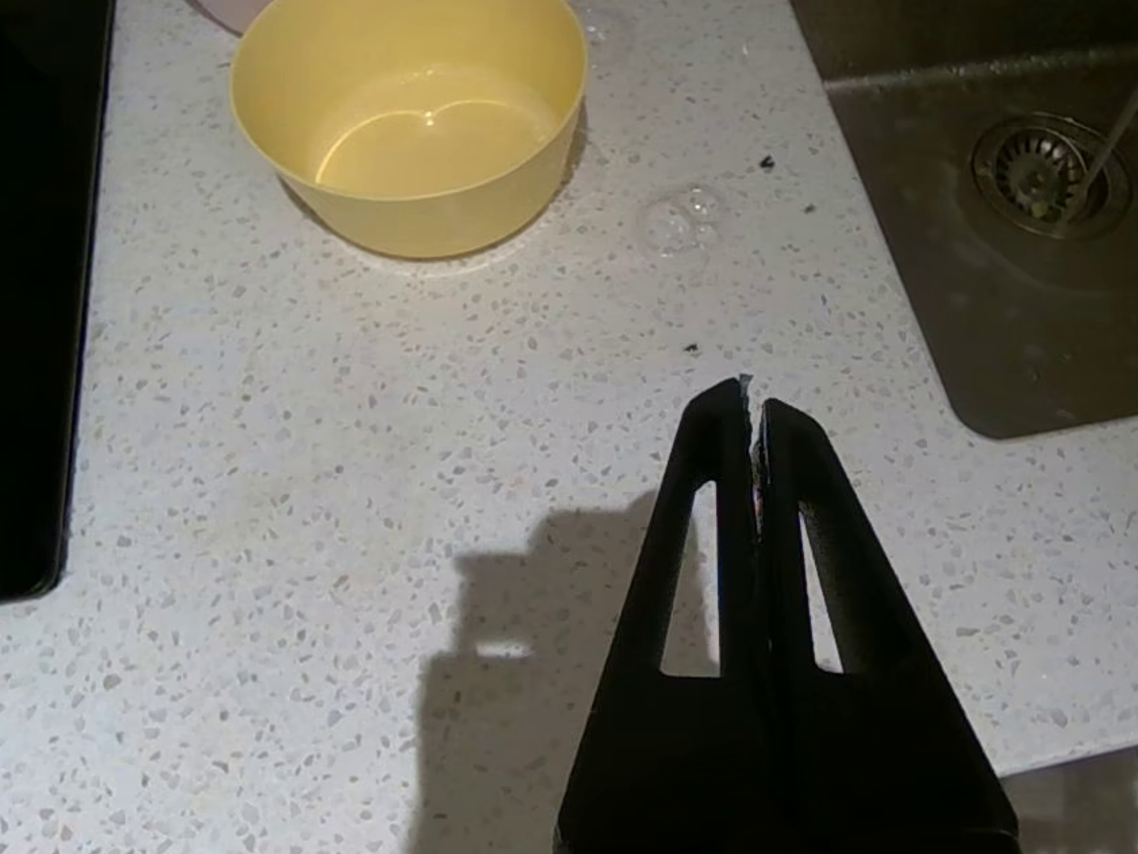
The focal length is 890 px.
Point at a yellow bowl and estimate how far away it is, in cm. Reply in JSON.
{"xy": [407, 70], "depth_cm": 36.5}
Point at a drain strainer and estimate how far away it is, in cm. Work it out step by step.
Location: (1031, 158)
Edge pixels: (978, 139), (1123, 212)
Span in the image = sqrt((1123 - 978)^2 + (212 - 139)^2) = 162 px
True span ≈ 11.6 cm
Depth = focal length * true span / span in the image = 890 * 11.6 / 162 = 63.7 cm
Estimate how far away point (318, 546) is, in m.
0.274
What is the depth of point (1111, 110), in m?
0.675
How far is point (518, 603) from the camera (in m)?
0.268
